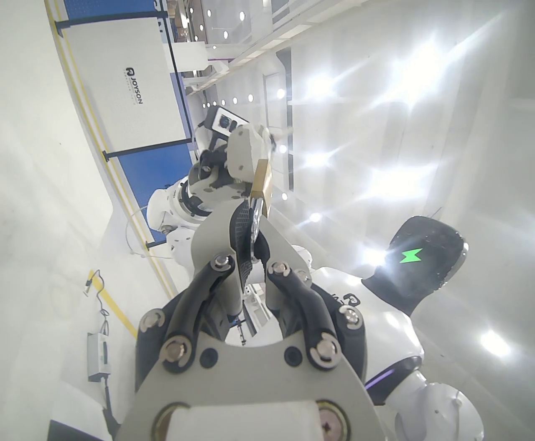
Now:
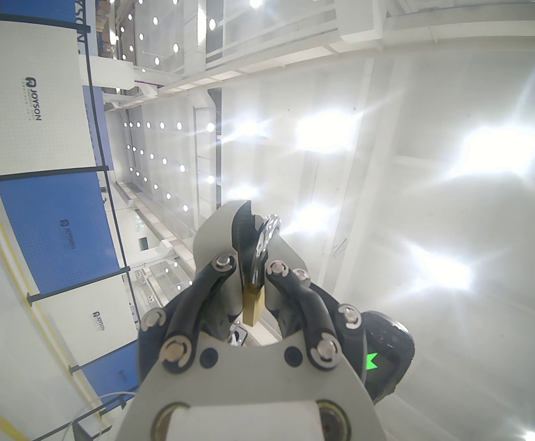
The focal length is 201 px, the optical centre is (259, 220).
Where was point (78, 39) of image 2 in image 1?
[159, 26]
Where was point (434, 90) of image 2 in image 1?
out of view
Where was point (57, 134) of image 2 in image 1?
[156, 115]
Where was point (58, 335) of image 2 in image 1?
[167, 275]
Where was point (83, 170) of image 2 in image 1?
[176, 143]
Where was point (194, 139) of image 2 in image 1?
[265, 109]
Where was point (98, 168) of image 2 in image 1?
[187, 141]
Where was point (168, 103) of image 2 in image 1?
[239, 76]
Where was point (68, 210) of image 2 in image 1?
[169, 178]
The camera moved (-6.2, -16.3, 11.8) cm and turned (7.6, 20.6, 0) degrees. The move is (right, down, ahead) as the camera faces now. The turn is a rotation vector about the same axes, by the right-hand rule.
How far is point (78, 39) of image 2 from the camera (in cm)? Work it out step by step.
In image 1: (159, 26)
Lens distortion: too large to triangulate
Depth by eye ≈ 178.4 cm
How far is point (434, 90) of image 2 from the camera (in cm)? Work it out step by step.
In image 1: out of view, so can't triangulate
Depth by eye ≈ 259.4 cm
